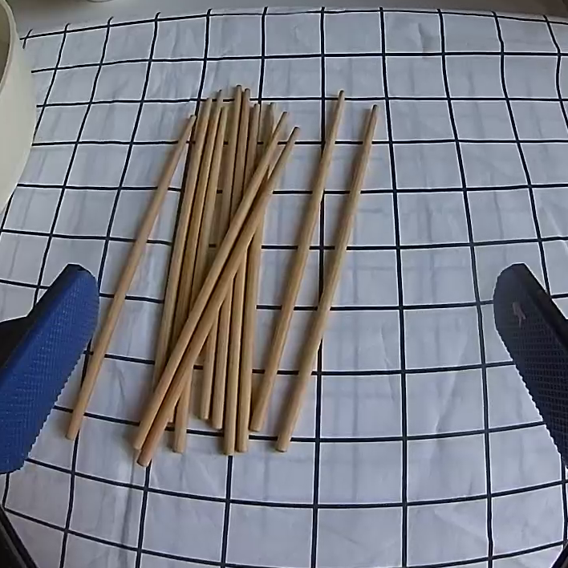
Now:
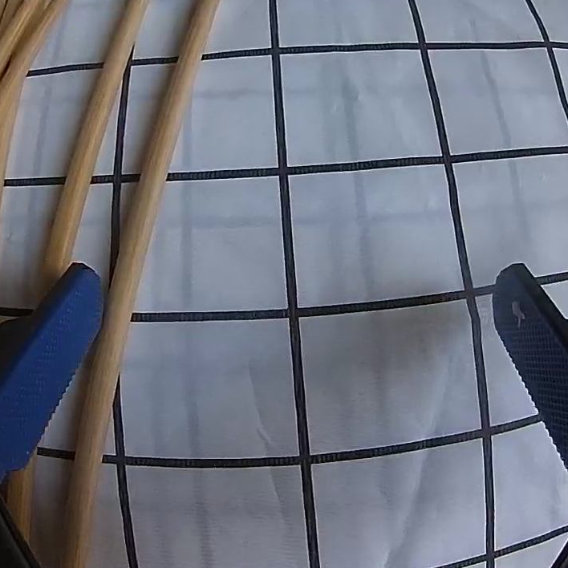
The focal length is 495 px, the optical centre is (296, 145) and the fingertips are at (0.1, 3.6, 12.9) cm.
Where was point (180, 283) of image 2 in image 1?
[352, 295]
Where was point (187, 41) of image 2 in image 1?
[353, 183]
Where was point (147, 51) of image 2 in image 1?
[332, 187]
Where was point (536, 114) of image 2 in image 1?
[518, 221]
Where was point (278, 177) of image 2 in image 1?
[396, 250]
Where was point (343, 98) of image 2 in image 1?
[426, 214]
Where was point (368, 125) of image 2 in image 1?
[436, 227]
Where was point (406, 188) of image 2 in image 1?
[453, 256]
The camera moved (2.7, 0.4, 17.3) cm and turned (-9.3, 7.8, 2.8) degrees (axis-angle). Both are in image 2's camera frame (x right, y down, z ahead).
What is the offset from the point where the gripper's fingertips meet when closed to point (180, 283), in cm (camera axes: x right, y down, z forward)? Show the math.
Same point in image 1: (352, 295)
Lens distortion: too large to triangulate
Depth by eye ≈ 12.3 cm
Right of the camera ≈ -3.0 cm
Down from the camera ≈ 3.6 cm
Offset = (right, down, depth) − fingertips = (-3.0, 3.6, 12.3) − (0.1, 3.6, 12.9) = (-3.1, 0.0, -0.6) cm
Would closing now pinch that exact spot? maybe
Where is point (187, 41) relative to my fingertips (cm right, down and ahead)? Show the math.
Same point in image 1: (353, 183)
Lens distortion: small
Without the rotation = (353, 183) rotated by (9.3, -7.8, -2.8) degrees = (285, 101)
Parallax in x = 285 − 187 = 98 px
Pixels from centre = 285 − 296 = -11 px
Depth = (focal length × move right − pixels from centre × move ahead) ÷ parallax = (495 × 2.7 − (-11) × 17.3) ÷ 98 = (1336.5 − (-190.3)) ÷ 98 = 1526.8 ÷ 98 = 15.6 cm
Right of the camera ≈ -3.6 cm
Down from the camera ≈ -3.4 cm
Offset = (right, down, depth) − fingertips = (-3.6, -3.4, 15.6) − (0.1, 3.6, 12.9) = (-3.7, -7.0, 2.7) cm
Would closing now pinch that exact spot? no
